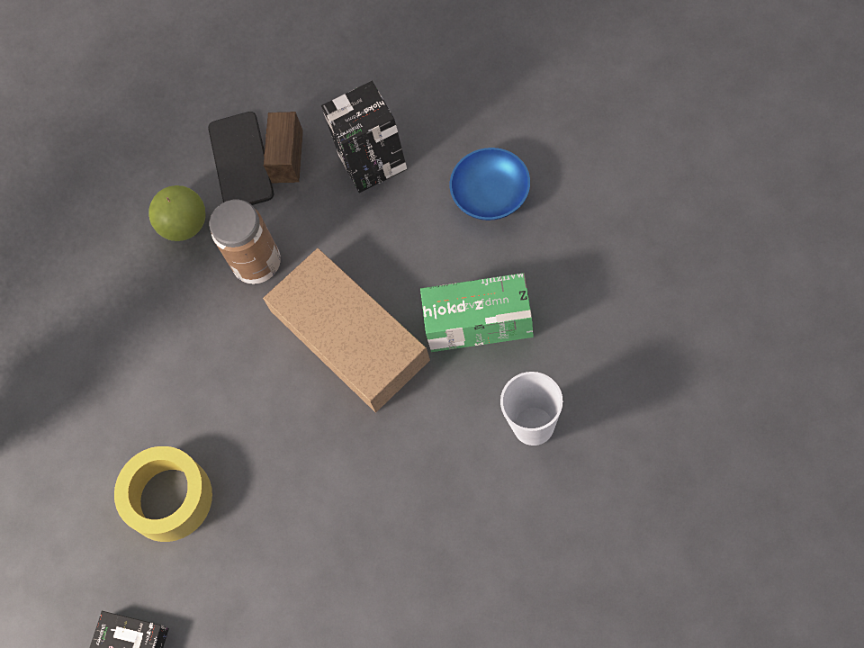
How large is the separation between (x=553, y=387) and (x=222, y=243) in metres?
0.455

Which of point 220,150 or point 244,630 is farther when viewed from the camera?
point 220,150

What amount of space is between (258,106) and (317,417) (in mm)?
483

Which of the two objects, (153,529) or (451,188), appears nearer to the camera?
(153,529)

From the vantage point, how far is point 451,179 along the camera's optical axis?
1.639m

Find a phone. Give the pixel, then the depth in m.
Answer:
(240, 158), 1.711 m

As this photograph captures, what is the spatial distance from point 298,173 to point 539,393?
47.8cm

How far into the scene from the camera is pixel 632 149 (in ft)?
5.449

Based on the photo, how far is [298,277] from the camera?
62.52 inches

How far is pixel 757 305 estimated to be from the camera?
5.113 ft

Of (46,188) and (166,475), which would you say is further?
(46,188)

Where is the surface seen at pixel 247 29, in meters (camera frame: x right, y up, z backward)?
(-0.275, 0.439, -1.803)

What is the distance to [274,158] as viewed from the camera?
65.06 inches

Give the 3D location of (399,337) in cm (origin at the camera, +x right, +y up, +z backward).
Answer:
(-4.2, -1.7, -154.2)

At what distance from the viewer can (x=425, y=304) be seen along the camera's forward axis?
5.028ft

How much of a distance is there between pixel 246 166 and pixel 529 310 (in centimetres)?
47.5

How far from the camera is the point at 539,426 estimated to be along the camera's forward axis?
1.525 m

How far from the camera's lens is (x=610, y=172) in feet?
5.418

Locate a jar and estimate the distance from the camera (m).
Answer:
[245, 241], 1.533 m
